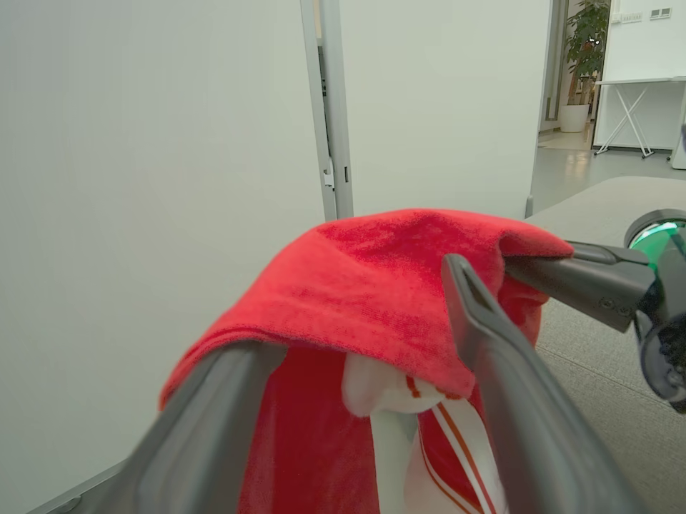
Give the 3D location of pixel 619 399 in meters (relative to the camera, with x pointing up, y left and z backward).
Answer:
(-0.149, -0.287, -0.345)

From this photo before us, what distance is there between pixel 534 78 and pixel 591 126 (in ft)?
10.782

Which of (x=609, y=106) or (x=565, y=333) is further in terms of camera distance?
(x=609, y=106)

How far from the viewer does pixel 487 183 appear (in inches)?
42.91

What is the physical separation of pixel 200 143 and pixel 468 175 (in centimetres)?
75.6

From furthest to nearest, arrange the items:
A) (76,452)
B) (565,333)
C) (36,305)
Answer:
(76,452) > (36,305) > (565,333)

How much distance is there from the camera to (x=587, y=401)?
0.363 m

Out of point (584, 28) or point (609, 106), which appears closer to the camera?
point (609, 106)

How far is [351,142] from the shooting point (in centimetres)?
72.8

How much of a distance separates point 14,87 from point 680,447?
803mm

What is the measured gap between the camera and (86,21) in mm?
422

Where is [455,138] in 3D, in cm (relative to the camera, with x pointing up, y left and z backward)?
(32.4, -30.9, -93.4)

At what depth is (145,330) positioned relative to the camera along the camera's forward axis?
57.2 centimetres

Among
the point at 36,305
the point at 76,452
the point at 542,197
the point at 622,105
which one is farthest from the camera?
the point at 622,105

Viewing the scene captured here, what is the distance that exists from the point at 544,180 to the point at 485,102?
1.833 meters

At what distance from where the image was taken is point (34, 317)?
0.474 metres

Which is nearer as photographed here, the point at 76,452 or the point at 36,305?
the point at 36,305

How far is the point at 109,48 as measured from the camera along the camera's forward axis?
0.445 metres

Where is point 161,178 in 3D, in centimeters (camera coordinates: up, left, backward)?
(11.7, 26.9, -52.8)

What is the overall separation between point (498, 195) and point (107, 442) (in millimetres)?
1188

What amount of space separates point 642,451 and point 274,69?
27.92 inches

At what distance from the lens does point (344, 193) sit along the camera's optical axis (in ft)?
2.483

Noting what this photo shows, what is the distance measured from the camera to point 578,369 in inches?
14.87
